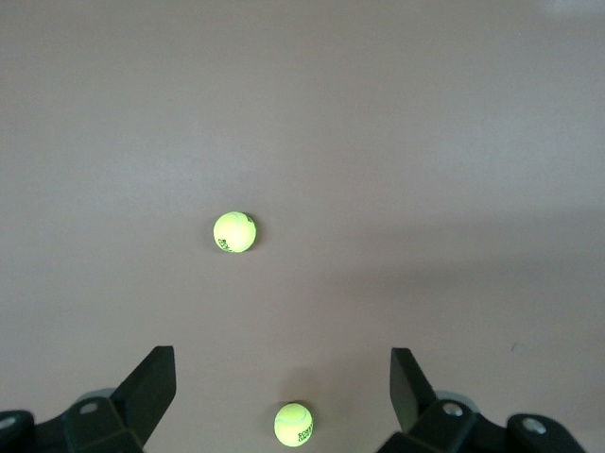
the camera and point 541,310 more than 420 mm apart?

yep

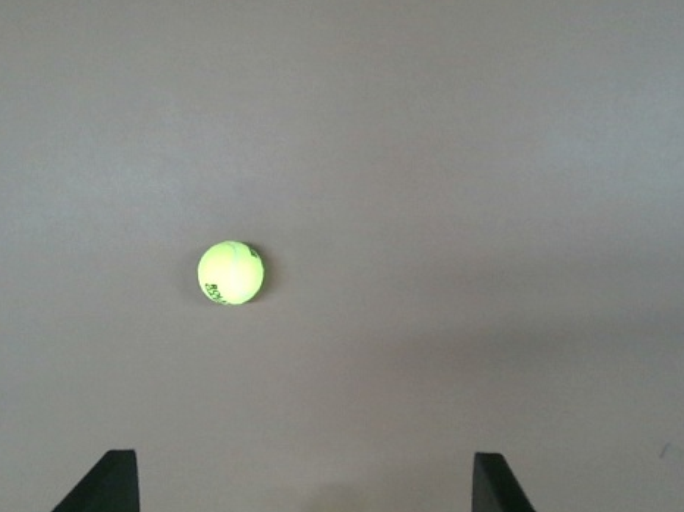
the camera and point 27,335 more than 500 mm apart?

yep

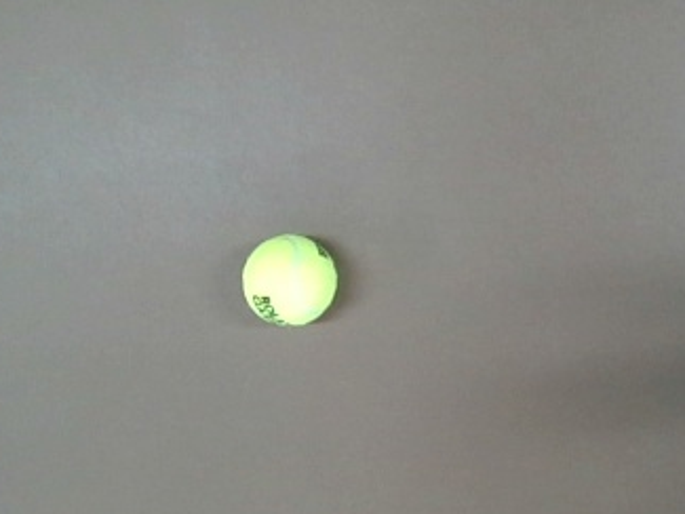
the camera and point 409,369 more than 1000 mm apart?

nope

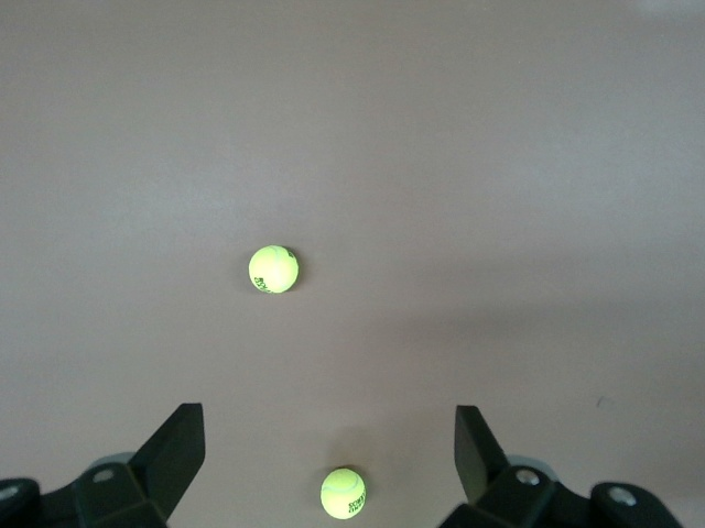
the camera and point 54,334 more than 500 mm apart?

yep

